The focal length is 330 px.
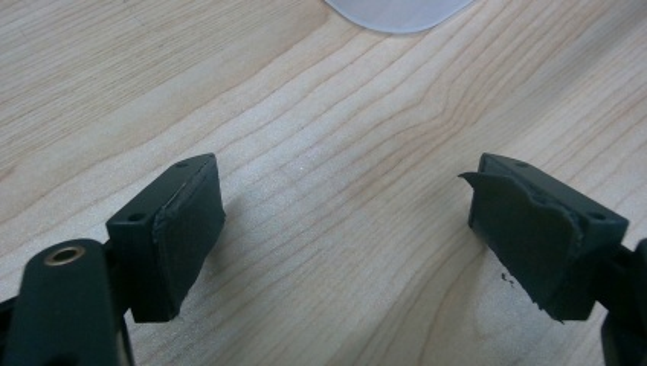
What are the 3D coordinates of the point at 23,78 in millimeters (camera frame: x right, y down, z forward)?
(-117, -41, 128)

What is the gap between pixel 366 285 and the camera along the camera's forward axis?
100 mm

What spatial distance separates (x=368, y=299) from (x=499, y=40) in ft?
0.388

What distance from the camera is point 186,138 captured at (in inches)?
4.68

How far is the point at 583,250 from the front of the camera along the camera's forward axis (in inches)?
2.44

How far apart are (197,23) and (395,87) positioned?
0.088m

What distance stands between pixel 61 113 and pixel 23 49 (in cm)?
3.9

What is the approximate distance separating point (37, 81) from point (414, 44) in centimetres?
15.0

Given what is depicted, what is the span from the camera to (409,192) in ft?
0.364

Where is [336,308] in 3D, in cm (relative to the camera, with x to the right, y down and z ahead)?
(0.4, 3.7, 9.7)

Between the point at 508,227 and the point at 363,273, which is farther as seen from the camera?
the point at 363,273

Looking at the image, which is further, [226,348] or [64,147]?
[64,147]

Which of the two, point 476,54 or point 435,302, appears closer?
point 435,302

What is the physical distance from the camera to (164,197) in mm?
72

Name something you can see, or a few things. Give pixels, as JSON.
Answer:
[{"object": "box", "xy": [395, 12]}]

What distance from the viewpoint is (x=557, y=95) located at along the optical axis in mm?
127

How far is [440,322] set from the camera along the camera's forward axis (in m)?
0.096

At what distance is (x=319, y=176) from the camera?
4.45 inches
